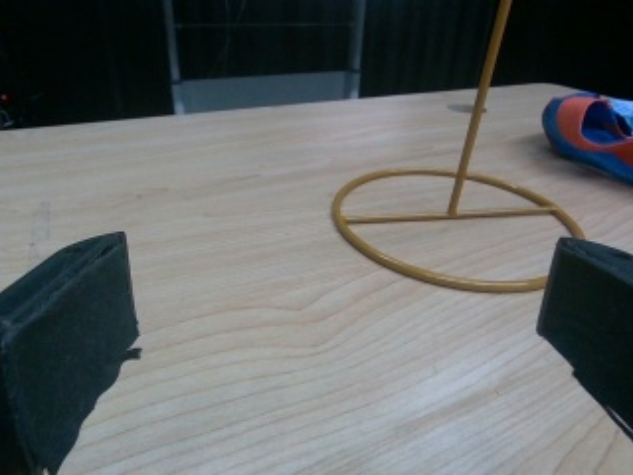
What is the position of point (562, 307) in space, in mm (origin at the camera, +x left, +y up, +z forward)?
(-49, -14, 88)

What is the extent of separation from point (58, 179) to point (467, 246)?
0.305 m

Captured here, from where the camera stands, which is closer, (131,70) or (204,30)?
(131,70)

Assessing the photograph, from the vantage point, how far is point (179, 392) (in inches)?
6.45

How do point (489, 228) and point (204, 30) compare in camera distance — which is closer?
point (489, 228)

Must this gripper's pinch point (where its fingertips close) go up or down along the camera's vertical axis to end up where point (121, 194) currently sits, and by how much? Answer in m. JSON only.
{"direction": "up", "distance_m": 0.039}

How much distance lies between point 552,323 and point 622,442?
104mm

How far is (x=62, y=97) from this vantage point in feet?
5.231

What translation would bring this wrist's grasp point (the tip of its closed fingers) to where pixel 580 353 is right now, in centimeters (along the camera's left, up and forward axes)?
(-4.7, -1.5, -2.9)

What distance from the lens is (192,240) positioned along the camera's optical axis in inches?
10.19

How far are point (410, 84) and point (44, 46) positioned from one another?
6.007 feet

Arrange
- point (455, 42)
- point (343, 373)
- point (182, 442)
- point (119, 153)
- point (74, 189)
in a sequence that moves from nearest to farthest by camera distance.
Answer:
1. point (182, 442)
2. point (343, 373)
3. point (74, 189)
4. point (119, 153)
5. point (455, 42)

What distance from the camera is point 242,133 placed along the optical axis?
1.436 ft

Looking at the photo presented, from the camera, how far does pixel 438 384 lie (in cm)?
17.4

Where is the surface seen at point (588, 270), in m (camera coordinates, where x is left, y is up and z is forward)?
(-0.050, -0.006, 0.081)

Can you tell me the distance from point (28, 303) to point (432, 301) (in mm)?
189

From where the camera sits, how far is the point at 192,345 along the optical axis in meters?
0.186

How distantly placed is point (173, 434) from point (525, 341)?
155 millimetres

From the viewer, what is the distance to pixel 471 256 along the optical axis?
0.255 metres

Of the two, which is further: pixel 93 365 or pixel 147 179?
pixel 147 179

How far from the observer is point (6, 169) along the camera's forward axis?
1.117 feet

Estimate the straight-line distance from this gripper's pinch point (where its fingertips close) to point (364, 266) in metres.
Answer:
0.132

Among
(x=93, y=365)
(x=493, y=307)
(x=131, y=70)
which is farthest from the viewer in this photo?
(x=131, y=70)

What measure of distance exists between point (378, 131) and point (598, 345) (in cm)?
40.0

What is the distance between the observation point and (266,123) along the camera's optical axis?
467mm

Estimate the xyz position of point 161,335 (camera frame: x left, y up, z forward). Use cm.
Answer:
(7.0, -4.4, 19.0)

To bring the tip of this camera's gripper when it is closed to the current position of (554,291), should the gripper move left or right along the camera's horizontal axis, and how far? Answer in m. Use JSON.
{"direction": "right", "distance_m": 0.045}
